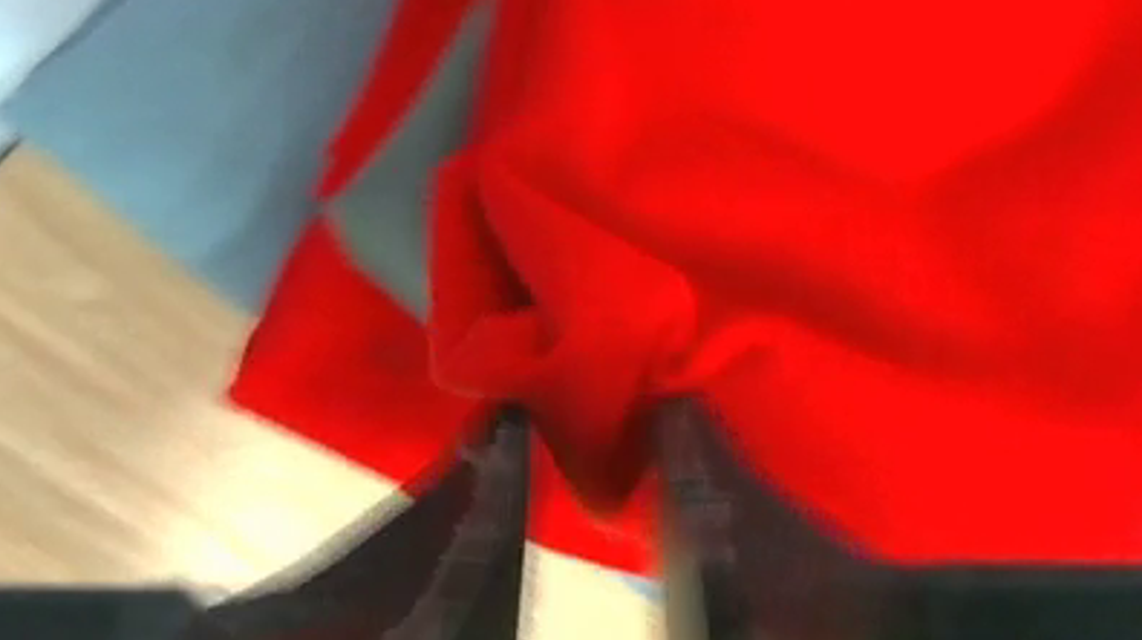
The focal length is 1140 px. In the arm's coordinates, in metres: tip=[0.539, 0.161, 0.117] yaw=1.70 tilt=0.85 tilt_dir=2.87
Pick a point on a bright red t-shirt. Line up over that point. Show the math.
Bright red t-shirt: at (1002, 1)
Going straight down, the gripper lands at: (600, 404)
Gap right in the picture ≈ 0.075 m
Gap up in the picture ≈ 0.058 m
Picture right, in the arm's axes = (cos(yaw), sin(yaw)) = (cos(1.70), sin(1.70)) = (-0.129, 0.992)
Picture up, in the arm's axes = (-sin(yaw), cos(yaw)) = (-0.992, -0.129)
Move = gap right × picture right + gap up × picture up = 0.075 × (-0.129, 0.992) + 0.058 × (-0.992, -0.129) = (-0.067, 0.067) m
New position = tip + move = (0.539, 0.161) + (-0.067, 0.067) = (0.472, 0.228) m
Distance to move = √((-0.067)² + 0.067²) = 0.095 m
Lined up to begin with (within 0.02 m)? 0.095 ≥ 0.02, so no
